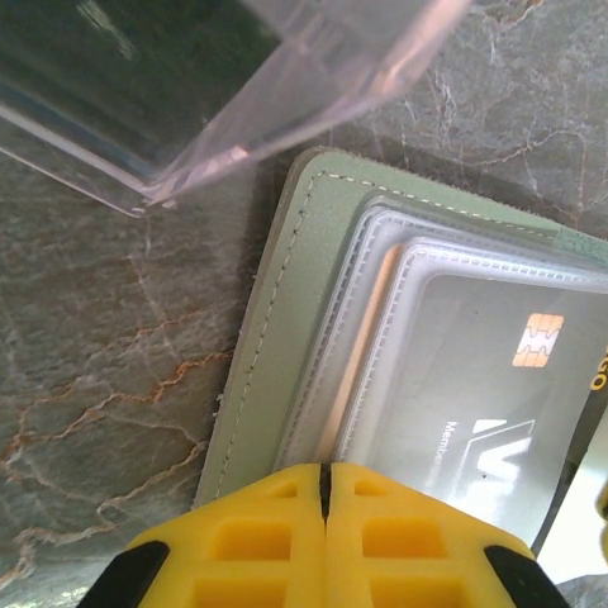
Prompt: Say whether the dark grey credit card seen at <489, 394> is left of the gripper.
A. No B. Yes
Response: A

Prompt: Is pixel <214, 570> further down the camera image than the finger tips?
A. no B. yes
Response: B

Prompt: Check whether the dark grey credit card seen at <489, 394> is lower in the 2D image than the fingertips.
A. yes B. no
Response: B

